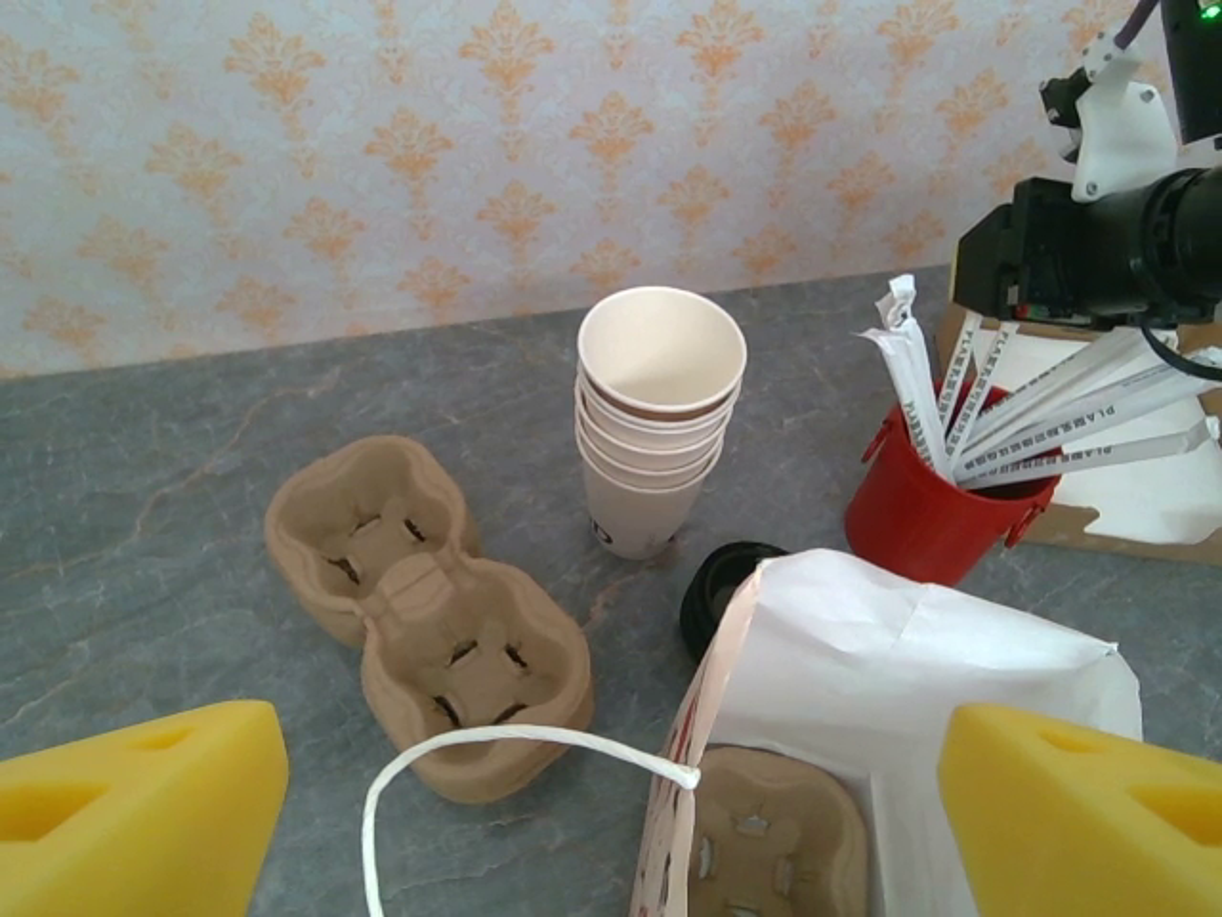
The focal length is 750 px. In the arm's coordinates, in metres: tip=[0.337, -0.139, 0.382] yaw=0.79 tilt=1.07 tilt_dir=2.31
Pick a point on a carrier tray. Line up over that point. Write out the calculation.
Carrier tray: at (764, 849)
Going straight down, the gripper lands: below the picture
Error right in the picture ≈ 0.110 m
Error up in the picture ≈ 0.038 m
Picture right, in the arm's axes = (cos(yaw), sin(yaw)) = (cos(0.79), sin(0.79)) = (0.704, 0.710)
Picture up, in the arm's axes = (-sin(yaw), cos(yaw)) = (-0.710, 0.704)
Move = error right * picture right + error up * picture up = 0.110 * (0.704, 0.710) + 0.038 * (-0.710, 0.704) = (0.050, 0.105) m
Target = tip + move = (0.337, -0.139) + (0.050, 0.105) = (0.387, -0.034) m
Length of the move = sqrt(0.050^2 + 0.105^2) = 0.116 m
Already lined up (within 0.02 m)? 0.116 >= 0.02, so no
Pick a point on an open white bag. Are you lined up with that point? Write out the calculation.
Open white bag: at (898, 686)
Going straight down, the gripper lands: below the picture
Error right in the picture ≈ 0.115 m
Error up in the picture ≈ 0.063 m
Picture right, in the arm's axes = (cos(yaw), sin(yaw)) = (cos(0.79), sin(0.79)) = (0.704, 0.710)
Picture up, in the arm's axes = (-sin(yaw), cos(yaw)) = (-0.710, 0.704)
Move = error right * picture right + error up * picture up = 0.115 * (0.704, 0.710) + 0.063 * (-0.710, 0.704) = (0.036, 0.126) m
Target = tip + move = (0.337, -0.139) + (0.036, 0.126) = (0.373, -0.013) m
Length of the move = sqrt(0.036^2 + 0.126^2) = 0.131 m
Lined up (within 0.02 m)? 0.131 >= 0.02, so no
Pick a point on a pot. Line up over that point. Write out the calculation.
Pot: at (946, 512)
Going straight down, the gripper lands: below the picture
Error right in the picture ≈ 0.220 m
Error up in the picture ≈ 0.205 m
Picture right, in the arm's axes = (cos(yaw), sin(yaw)) = (cos(0.79), sin(0.79)) = (0.704, 0.710)
Picture up, in the arm's axes = (-sin(yaw), cos(yaw)) = (-0.710, 0.704)
Move = error right * picture right + error up * picture up = 0.220 * (0.704, 0.710) + 0.205 * (-0.710, 0.704) = (0.009, 0.301) m
Target = tip + move = (0.337, -0.139) + (0.009, 0.301) = (0.346, 0.162) m
Length of the move = sqrt(0.009^2 + 0.301^2) = 0.301 m
Already lined up (within 0.02 m)? 0.301 >= 0.02, so no
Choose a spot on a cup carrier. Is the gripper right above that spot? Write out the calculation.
Cup carrier: at (430, 612)
Going straight down, the gripper lands: below the picture
Error right in the picture ≈ -0.075 m
Error up in the picture ≈ 0.141 m
Picture right, in the arm's axes = (cos(yaw), sin(yaw)) = (cos(0.79), sin(0.79)) = (0.704, 0.710)
Picture up, in the arm's axes = (-sin(yaw), cos(yaw)) = (-0.710, 0.704)
Move = error right * picture right + error up * picture up = -0.075 * (0.704, 0.710) + 0.141 * (-0.710, 0.704) = (-0.153, 0.046) m
Target = tip + move = (0.337, -0.139) + (-0.153, 0.046) = (0.184, -0.093) m
Length of the move = sqrt((-0.153)^2 + 0.046^2) = 0.160 m
Lined up (within 0.02 m)? 0.160 >= 0.02, so no
